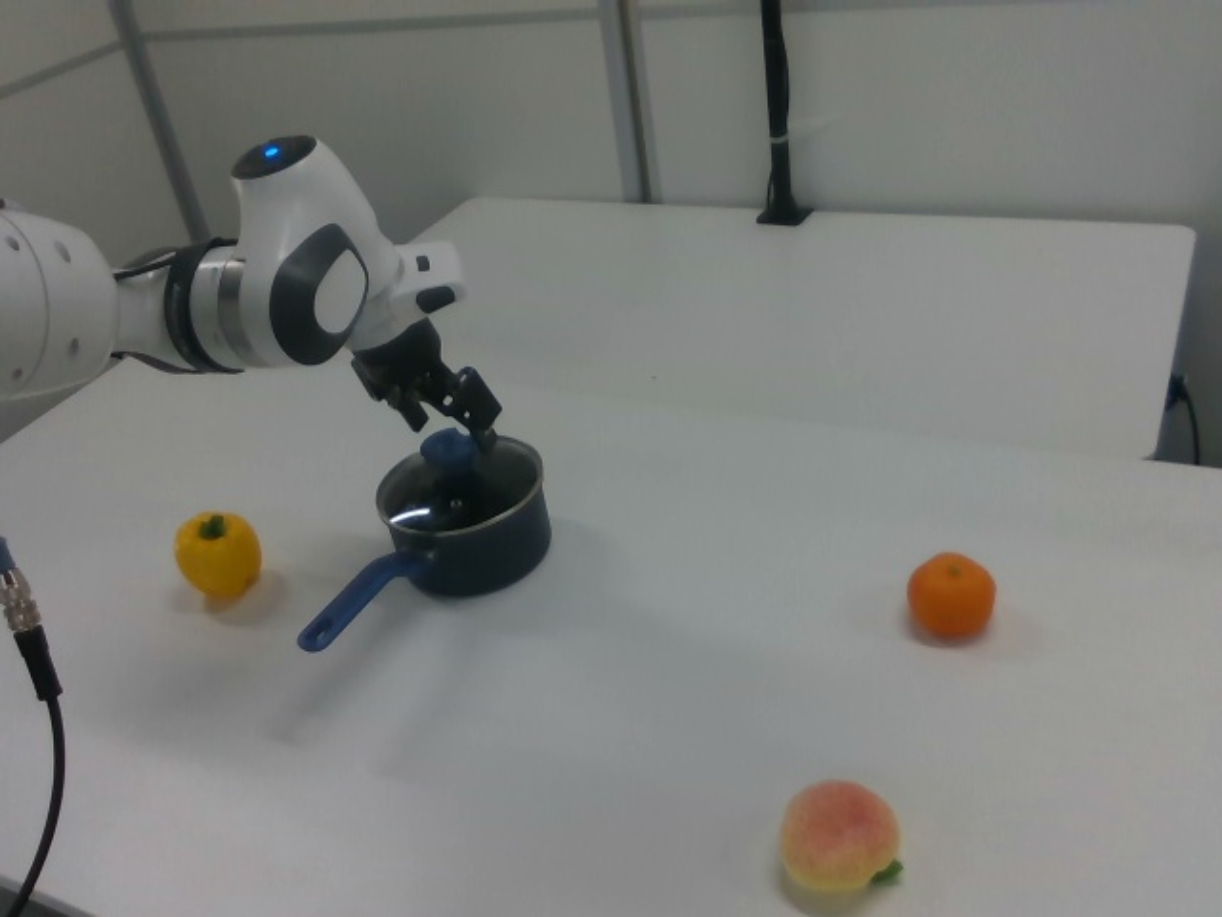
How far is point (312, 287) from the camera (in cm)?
85.8
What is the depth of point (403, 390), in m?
1.10
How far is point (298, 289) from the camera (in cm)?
85.4
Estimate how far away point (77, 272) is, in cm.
66.1
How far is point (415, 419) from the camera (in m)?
1.16
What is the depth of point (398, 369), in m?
1.02
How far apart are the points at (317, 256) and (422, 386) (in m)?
0.22
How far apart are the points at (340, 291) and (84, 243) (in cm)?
23.0
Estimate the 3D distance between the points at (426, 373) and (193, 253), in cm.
22.6
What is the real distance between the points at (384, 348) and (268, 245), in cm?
17.0
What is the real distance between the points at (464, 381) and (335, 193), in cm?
21.2
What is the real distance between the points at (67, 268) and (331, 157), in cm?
29.5
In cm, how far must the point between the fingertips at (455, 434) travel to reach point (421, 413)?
4.6
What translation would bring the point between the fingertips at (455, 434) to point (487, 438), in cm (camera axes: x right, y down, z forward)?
3.7, 0.5, -4.6
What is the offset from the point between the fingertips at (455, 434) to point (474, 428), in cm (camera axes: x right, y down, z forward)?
2.6, -0.4, -6.4
